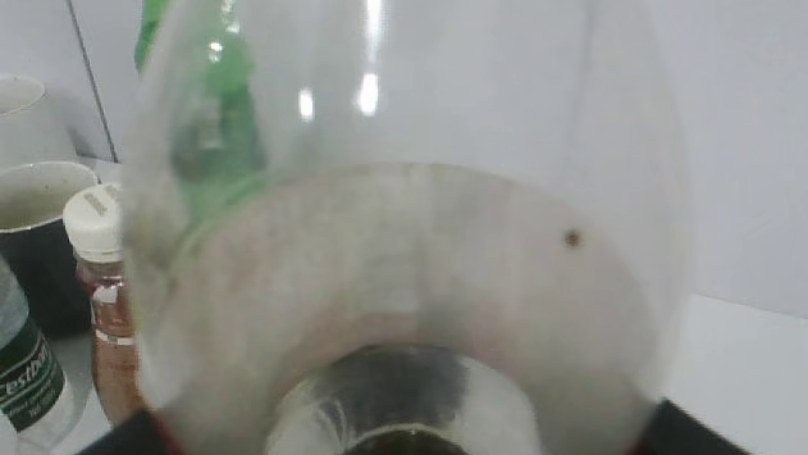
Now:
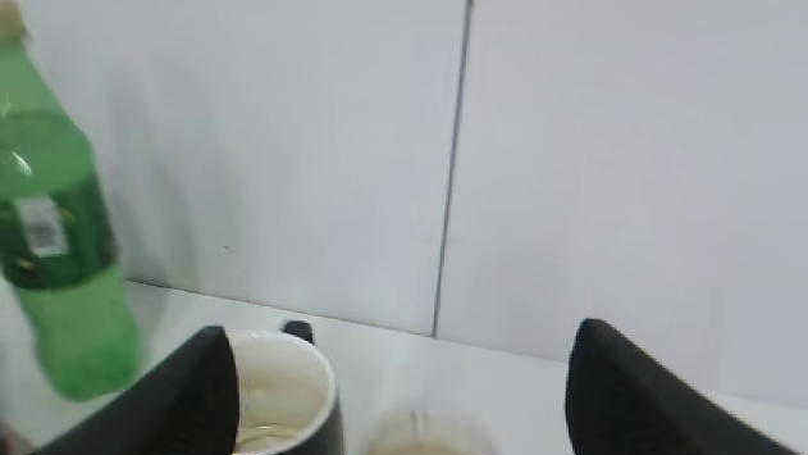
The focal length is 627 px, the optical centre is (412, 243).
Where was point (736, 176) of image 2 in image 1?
out of view
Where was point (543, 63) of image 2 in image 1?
out of view
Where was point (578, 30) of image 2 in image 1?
out of view
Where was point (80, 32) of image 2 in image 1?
out of view
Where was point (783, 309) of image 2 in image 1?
out of view
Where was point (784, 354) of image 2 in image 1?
out of view
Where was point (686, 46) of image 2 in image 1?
out of view
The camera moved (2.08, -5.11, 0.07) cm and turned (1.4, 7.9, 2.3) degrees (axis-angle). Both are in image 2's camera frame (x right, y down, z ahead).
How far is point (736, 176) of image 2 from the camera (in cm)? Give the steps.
Match in image 1: out of view, so can't triangulate
Estimated depth ~ 37.0 cm
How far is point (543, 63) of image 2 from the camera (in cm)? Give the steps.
Match in image 1: out of view, so can't triangulate
Estimated depth ~ 36.2 cm
